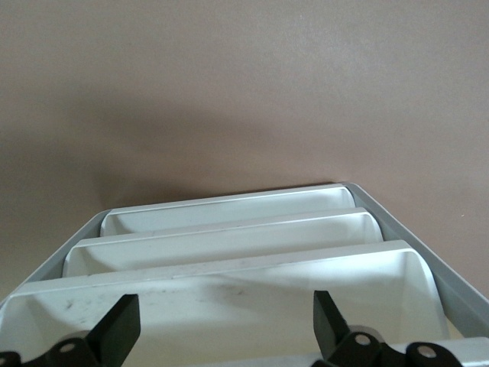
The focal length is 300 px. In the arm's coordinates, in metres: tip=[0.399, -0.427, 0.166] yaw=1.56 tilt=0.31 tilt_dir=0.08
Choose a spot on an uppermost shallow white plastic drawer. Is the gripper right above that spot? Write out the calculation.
Uppermost shallow white plastic drawer: at (245, 206)
Where the gripper would land: (229, 279)
Offset right in the picture ≈ 0.014 m
Offset up in the picture ≈ -0.019 m, ignoring height (the point only appears above the landing spot because of the viewpoint)
Picture right, in the arm's axes = (cos(yaw), sin(yaw)) = (cos(1.56), sin(1.56)) = (0.011, 1.000)
Picture up, in the arm's axes = (-sin(yaw), cos(yaw)) = (-1.000, 0.011)
Move = offset right × picture right + offset up × picture up = 0.014 × (0.011, 1.000) + (-0.019) × (-1.000, 0.011) = (0.019, 0.014) m
Goal = tip + move = (0.399, -0.427) + (0.019, 0.014) = (0.418, -0.413) m
Distance to move = √(0.019² + 0.014²) = 0.024 m
Lined up (within 0.02 m)? 0.024 ≥ 0.02, so no
